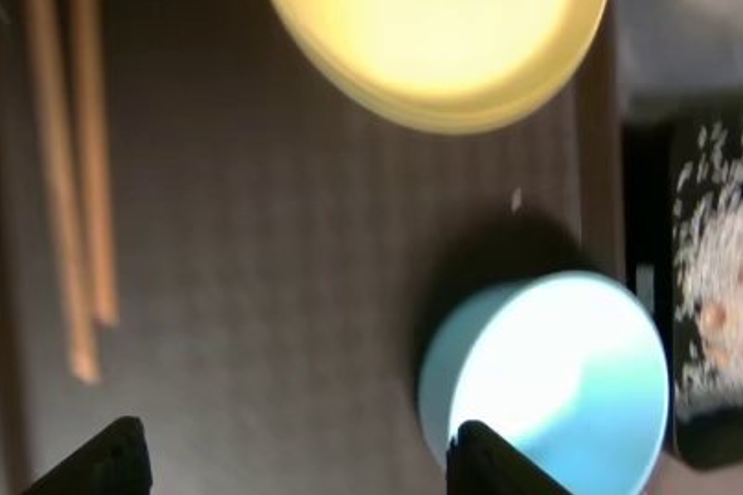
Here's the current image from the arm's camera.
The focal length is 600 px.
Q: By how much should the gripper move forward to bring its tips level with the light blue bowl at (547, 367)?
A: 0.175 metres.
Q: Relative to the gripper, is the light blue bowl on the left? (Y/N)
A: N
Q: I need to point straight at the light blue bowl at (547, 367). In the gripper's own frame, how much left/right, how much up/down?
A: Right 0.127 metres / down 0.122 metres.
